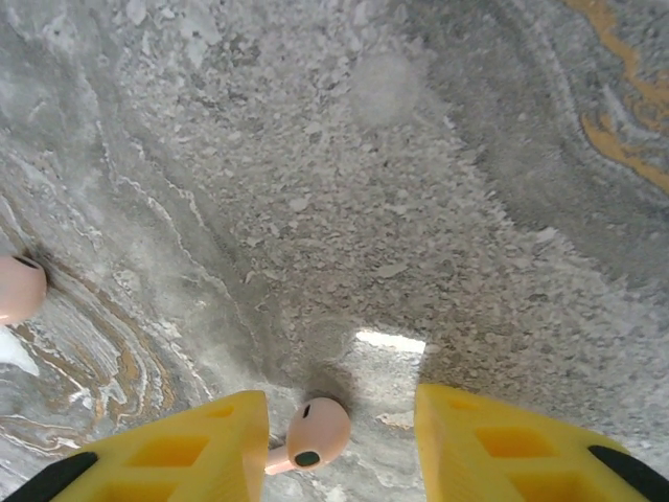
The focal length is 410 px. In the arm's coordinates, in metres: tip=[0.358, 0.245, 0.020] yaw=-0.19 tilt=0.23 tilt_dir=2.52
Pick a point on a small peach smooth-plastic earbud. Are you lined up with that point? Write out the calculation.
Small peach smooth-plastic earbud: at (319, 429)
Spot straight below the gripper: (343, 396)
Gap right in the picture ≈ -0.003 m
Gap up in the picture ≈ -0.004 m
Picture right, in the arm's axes = (cos(yaw), sin(yaw)) = (cos(-0.19), sin(-0.19)) = (0.982, -0.189)
Picture up, in the arm's axes = (-sin(yaw), cos(yaw)) = (0.189, 0.982)
Move = gap right × picture right + gap up × picture up = -0.003 × (0.982, -0.189) + (-0.004) × (0.189, 0.982) = (-0.004, -0.003) m
Target = tip + move = (0.358, 0.245) + (-0.004, -0.003) = (0.354, 0.242) m
Distance to move = √((-0.004)² + (-0.003)²) = 0.005 m
Lined up (within 0.02 m)? 0.005 < 0.02, so yes
